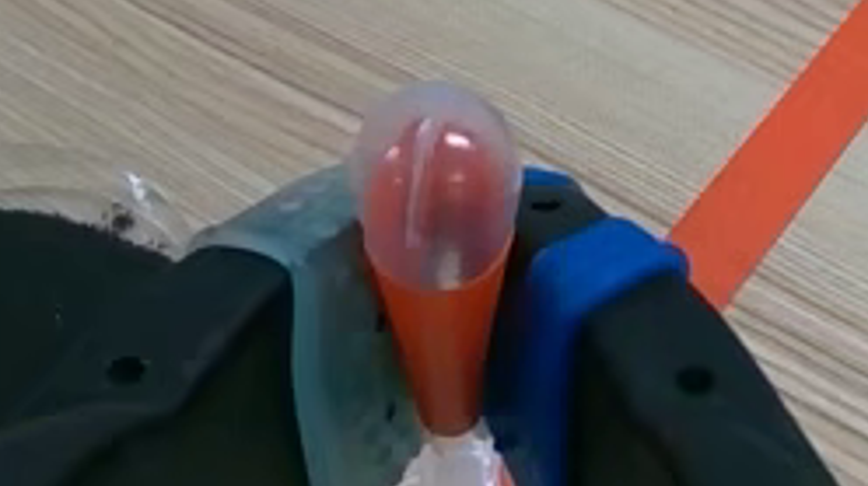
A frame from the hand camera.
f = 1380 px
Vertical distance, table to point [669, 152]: 0 millimeters
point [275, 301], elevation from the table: 157 millimeters
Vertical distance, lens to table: 238 millimeters
